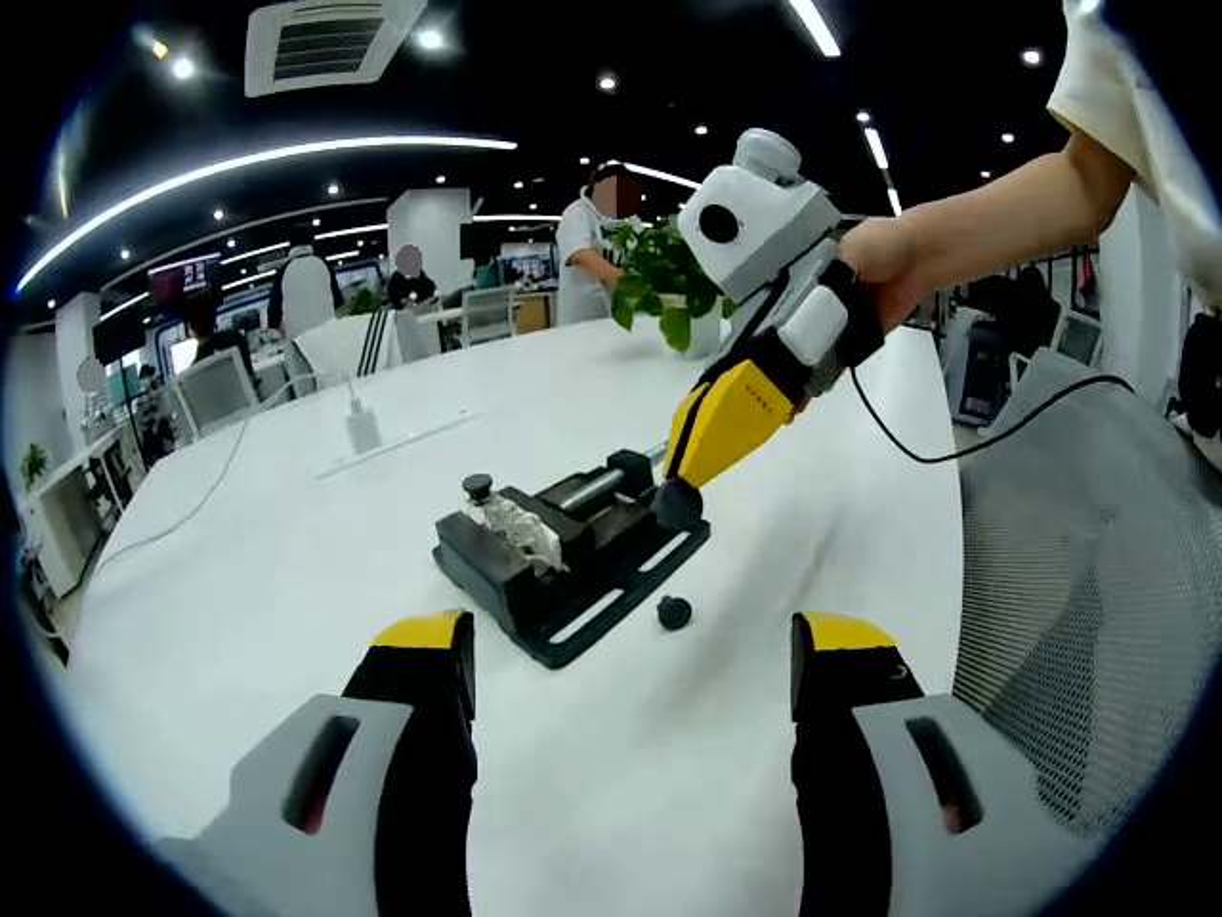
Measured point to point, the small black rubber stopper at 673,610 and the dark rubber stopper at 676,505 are 8.9 cm apart.
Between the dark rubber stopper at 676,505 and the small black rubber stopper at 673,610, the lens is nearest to the dark rubber stopper.
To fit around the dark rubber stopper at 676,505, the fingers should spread 1.7 cm.
